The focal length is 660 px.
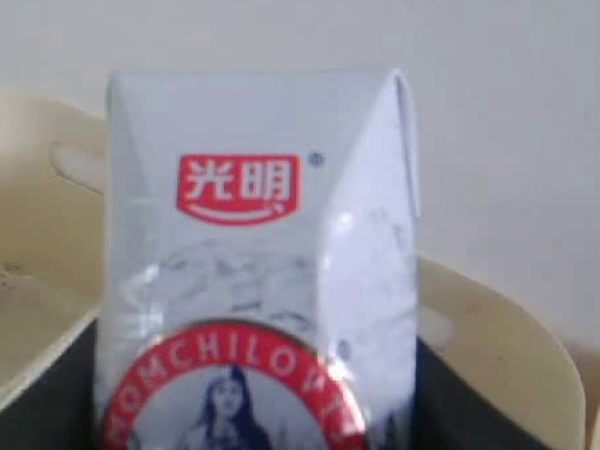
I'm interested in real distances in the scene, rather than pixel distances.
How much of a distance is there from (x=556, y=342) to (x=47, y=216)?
30.4cm

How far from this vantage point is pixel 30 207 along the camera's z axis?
16.34 inches

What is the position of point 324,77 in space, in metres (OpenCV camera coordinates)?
(0.003, -0.020, 0.090)

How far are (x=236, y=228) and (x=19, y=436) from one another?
0.04 m

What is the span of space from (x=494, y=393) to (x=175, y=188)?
0.25 m

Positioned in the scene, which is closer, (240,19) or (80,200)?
(240,19)

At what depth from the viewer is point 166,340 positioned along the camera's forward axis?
0.265 feet

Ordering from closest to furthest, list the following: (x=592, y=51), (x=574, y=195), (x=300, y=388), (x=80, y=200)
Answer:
(x=300, y=388), (x=592, y=51), (x=574, y=195), (x=80, y=200)

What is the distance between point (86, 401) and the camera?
8.5cm

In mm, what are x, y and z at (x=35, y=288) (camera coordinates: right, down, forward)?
(-180, 43, 441)

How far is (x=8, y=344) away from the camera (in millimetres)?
404

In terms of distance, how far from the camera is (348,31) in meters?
0.28

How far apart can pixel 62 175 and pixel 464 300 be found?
247 millimetres

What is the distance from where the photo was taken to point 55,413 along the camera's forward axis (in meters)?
0.08

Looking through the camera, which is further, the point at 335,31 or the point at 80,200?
the point at 80,200

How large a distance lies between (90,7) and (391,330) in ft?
1.01

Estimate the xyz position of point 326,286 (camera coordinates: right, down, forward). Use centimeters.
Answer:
(0.3, 0.8, 8.2)

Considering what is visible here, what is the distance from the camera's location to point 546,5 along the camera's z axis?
244 mm

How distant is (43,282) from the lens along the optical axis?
442mm

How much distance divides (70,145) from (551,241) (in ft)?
0.89

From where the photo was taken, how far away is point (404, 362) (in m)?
0.09

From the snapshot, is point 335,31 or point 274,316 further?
point 335,31

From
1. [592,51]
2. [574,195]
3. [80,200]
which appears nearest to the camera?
[592,51]
